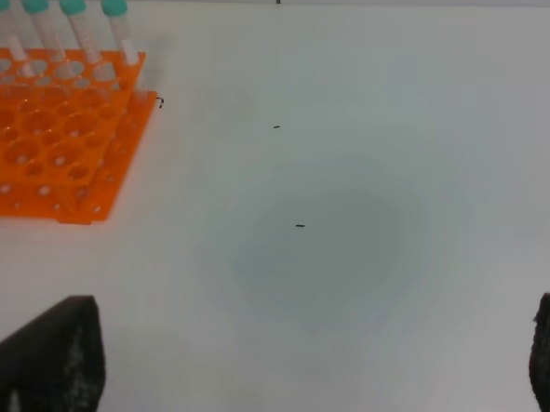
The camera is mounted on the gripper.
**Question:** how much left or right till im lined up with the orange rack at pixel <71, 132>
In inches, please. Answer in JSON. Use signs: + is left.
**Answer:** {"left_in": 8.0}

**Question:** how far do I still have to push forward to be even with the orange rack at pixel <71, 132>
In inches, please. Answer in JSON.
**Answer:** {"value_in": 15.2}

